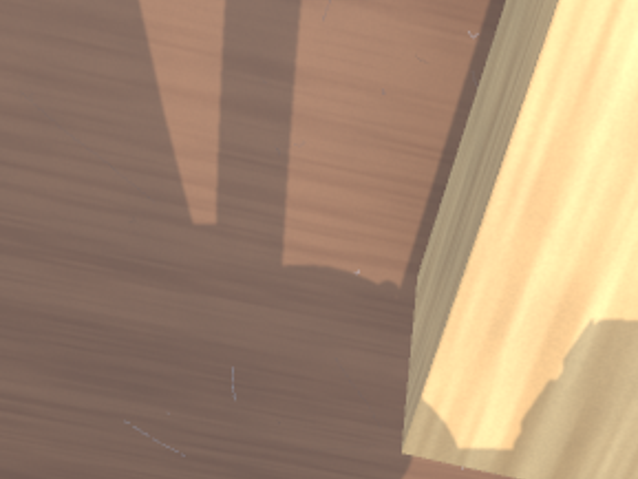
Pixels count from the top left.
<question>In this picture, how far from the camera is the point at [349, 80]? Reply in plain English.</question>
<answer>The z-distance from the camera to the point at [349, 80] is 26 cm.</answer>
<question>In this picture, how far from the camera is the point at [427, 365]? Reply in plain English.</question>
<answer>The z-distance from the camera to the point at [427, 365] is 22 cm.</answer>
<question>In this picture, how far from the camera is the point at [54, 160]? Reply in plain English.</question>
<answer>The z-distance from the camera to the point at [54, 160] is 28 cm.</answer>
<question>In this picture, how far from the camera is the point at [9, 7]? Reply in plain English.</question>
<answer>The z-distance from the camera to the point at [9, 7] is 26 cm.</answer>
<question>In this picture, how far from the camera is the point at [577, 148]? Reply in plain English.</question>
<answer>The z-distance from the camera to the point at [577, 148] is 19 cm.</answer>
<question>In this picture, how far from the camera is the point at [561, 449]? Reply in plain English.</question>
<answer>The z-distance from the camera to the point at [561, 449] is 22 cm.</answer>
